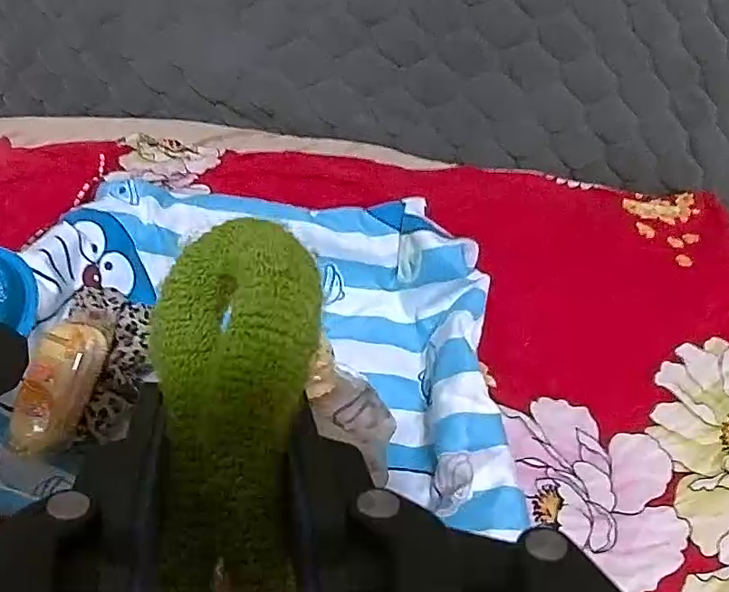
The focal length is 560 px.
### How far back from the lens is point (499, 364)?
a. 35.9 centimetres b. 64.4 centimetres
a

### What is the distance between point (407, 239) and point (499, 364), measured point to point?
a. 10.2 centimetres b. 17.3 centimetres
a

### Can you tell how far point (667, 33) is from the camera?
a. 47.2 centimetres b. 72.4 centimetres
a

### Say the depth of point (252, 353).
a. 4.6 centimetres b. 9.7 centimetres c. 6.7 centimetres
b

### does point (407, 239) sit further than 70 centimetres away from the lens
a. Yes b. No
b

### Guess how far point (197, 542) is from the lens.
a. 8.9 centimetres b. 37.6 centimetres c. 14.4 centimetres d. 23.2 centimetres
a

